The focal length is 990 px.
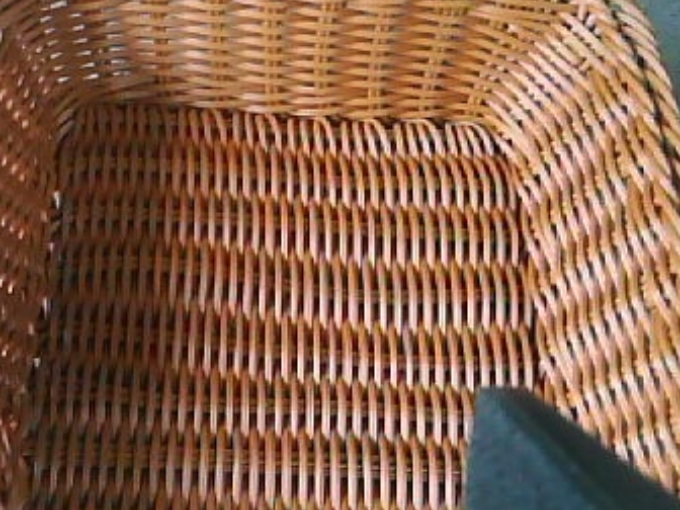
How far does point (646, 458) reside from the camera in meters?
0.31

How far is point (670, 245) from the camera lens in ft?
1.04

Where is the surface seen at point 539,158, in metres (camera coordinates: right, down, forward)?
(0.073, -0.036, 0.377)

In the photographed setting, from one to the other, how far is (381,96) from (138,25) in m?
0.10

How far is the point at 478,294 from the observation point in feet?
1.18

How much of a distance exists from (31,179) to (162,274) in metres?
0.06

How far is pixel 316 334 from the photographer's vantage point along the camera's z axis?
34.4 cm

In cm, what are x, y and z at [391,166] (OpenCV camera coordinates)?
(1.9, -3.3, 37.9)

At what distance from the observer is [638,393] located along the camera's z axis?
0.32 meters

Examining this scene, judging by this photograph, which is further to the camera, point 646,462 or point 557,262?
point 557,262

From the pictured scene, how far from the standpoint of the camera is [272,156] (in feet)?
1.23

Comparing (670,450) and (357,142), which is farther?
(357,142)

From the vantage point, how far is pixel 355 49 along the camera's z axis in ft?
1.22

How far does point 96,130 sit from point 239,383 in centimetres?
11.4

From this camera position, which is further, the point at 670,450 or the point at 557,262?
the point at 557,262

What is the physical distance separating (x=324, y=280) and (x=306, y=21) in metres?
0.10

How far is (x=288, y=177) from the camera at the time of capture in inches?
14.60

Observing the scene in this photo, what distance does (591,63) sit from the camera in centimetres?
36.3

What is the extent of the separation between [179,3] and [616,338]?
0.19 meters

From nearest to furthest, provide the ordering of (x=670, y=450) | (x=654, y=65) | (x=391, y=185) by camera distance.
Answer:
(x=670, y=450)
(x=654, y=65)
(x=391, y=185)

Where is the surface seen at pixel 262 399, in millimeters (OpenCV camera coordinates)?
(-26, 48, 330)

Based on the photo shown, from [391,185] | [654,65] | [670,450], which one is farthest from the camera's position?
[391,185]

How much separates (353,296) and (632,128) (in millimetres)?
109
